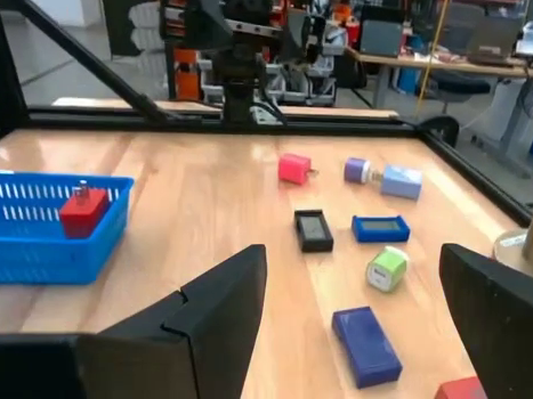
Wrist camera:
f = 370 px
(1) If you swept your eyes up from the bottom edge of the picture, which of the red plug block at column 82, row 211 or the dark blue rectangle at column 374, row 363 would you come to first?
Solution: the dark blue rectangle
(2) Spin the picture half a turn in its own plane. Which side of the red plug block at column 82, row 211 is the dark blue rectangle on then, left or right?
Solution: left
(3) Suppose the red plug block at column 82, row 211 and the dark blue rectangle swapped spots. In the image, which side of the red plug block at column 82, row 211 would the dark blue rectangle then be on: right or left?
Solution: left
